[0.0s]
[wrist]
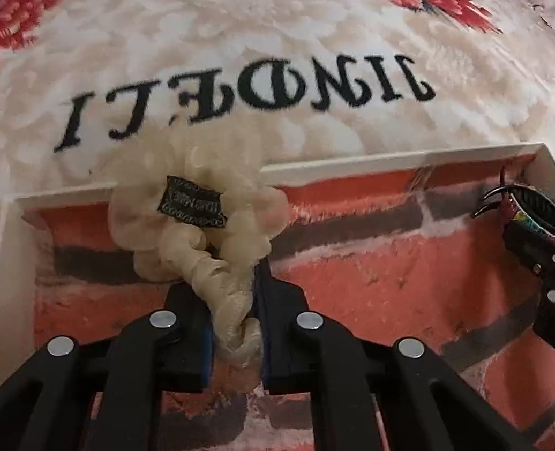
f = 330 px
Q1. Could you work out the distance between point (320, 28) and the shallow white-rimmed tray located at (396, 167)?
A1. About 0.163 m.

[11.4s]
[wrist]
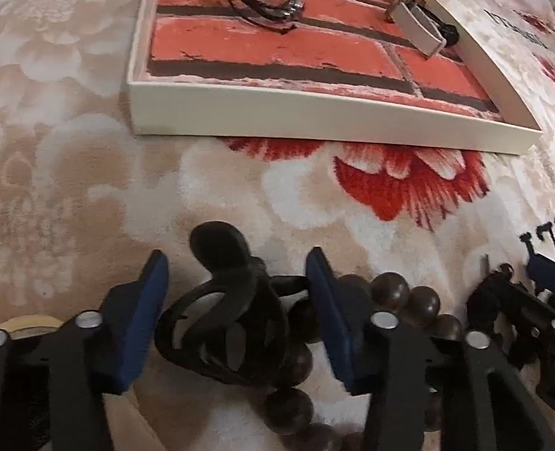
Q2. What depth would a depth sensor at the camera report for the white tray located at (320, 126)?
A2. About 0.167 m.

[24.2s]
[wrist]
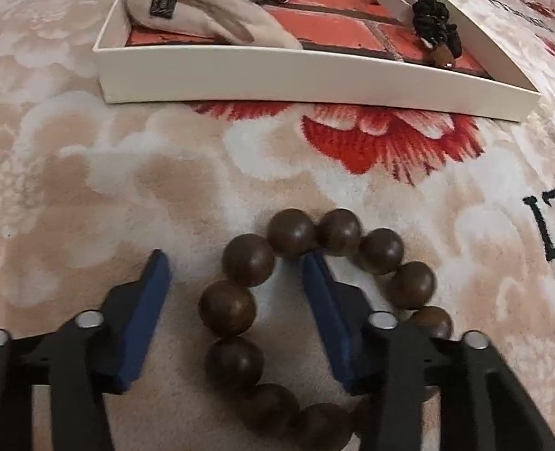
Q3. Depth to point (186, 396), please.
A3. About 0.098 m.

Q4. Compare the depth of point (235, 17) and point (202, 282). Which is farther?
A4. Point (235, 17).

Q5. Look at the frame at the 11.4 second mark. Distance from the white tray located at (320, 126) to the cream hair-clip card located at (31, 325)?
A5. About 0.161 m.

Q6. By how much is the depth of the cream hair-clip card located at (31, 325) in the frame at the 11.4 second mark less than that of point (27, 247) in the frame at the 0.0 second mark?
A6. 0.027 m.

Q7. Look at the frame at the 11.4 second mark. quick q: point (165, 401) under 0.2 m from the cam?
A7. Yep.

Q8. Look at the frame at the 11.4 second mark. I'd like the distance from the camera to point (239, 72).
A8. About 0.188 m.

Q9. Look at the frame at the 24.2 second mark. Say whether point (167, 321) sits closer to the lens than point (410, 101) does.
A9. Yep.

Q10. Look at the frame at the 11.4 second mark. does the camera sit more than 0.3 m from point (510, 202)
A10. Nope.

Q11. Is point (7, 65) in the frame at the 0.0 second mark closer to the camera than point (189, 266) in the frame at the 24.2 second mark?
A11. Nope.

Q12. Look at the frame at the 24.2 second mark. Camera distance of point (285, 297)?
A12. About 0.123 m.

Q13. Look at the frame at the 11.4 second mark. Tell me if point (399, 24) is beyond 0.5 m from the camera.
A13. Nope.

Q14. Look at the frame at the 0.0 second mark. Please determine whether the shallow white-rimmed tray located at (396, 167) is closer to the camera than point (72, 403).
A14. Nope.

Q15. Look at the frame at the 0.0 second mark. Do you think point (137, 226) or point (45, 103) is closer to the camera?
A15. Point (137, 226).

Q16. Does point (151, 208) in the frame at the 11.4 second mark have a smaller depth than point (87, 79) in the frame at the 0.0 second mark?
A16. Yep.

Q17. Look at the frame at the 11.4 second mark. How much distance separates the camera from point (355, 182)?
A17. About 0.175 m.

